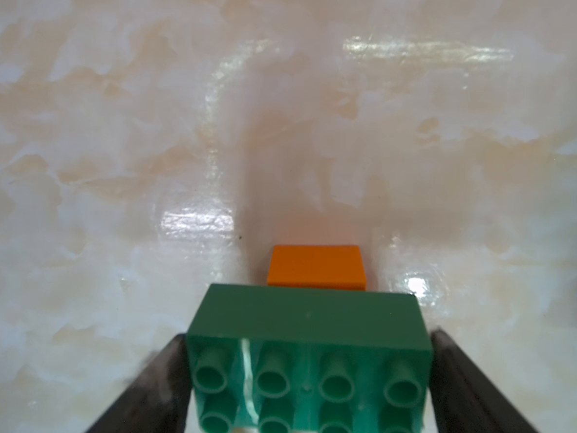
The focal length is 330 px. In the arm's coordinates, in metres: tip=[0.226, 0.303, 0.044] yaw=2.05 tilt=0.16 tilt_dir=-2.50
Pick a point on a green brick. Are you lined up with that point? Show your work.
Green brick: at (331, 368)
Where the gripper would land: (306, 356)
Gap right in the picture ~ 0.006 m
Gap up in the picture ~ 0.009 m, ignoring height (the point only appears below the landing spot because of the viewpoint)
Picture right, in the arm's axes = (cos(yaw), sin(yaw)) = (cos(2.05), sin(2.05)) = (-0.461, 0.887)
Picture up, in the arm's axes = (-sin(yaw), cos(yaw)) = (-0.887, -0.461)
Move = gap right * picture right + gap up * picture up = 0.006 * (-0.461, 0.887) + 0.009 * (-0.887, -0.461) = (-0.011, 0.001) m
Goal = tip + move = (0.226, 0.303) + (-0.011, 0.001) = (0.215, 0.304) m
Length of the move = sqrt((-0.011)**2 + 0.001**2) = 0.011 m
Lined up (within 0.02 m)? 0.011 < 0.02, so yes
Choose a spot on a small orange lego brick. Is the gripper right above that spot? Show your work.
Small orange lego brick: at (305, 266)
Where the gripper would land: (306, 356)
Gap right in the picture ~ -0.001 m
Gap up in the picture ~ 0.013 m
Picture right, in the arm's axes = (cos(yaw), sin(yaw)) = (cos(2.05), sin(2.05)) = (-0.461, 0.887)
Picture up, in the arm's axes = (-sin(yaw), cos(yaw)) = (-0.887, -0.461)
Move = gap right * picture right + gap up * picture up = -0.001 * (-0.461, 0.887) + 0.013 * (-0.887, -0.461) = (-0.011, -0.007) m
Goal = tip + move = (0.226, 0.303) + (-0.011, -0.007) = (0.215, 0.296) m
Length of the move = sqrt((-0.011)**2 + (-0.007)**2) = 0.013 m
Lined up (within 0.02 m)? 0.013 < 0.02, so yes
